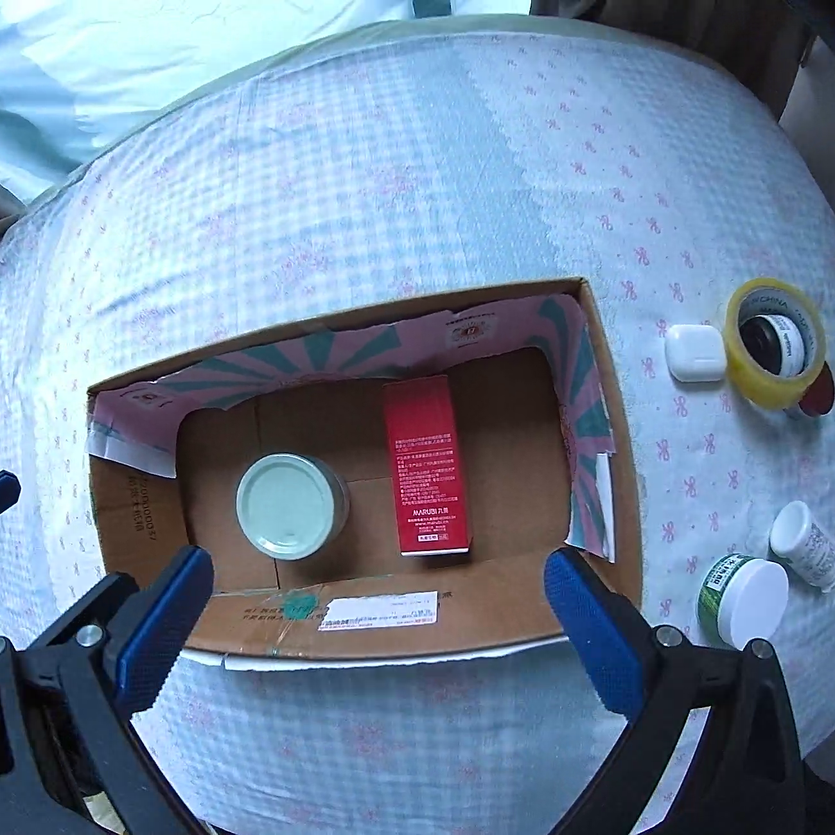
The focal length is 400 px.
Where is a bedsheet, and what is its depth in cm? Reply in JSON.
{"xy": [311, 193], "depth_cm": 29.9}
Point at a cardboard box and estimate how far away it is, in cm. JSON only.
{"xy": [597, 444], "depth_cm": 17.8}
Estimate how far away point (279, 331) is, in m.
0.191
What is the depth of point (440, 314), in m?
0.182
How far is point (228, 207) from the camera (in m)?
0.317
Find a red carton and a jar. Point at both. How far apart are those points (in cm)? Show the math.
Red carton: pixel (428, 462), depth: about 22.8 cm
Jar: pixel (290, 505), depth: about 24.7 cm
Difference in the image plane: about 9.0 cm
Depth difference = 24.7 - 22.8 = 1.9 cm
Distance = sqrt(difference in the image plane^2 + depth difference^2) = sqrt(9.0^2 + 1.9^2) = 9.2 cm
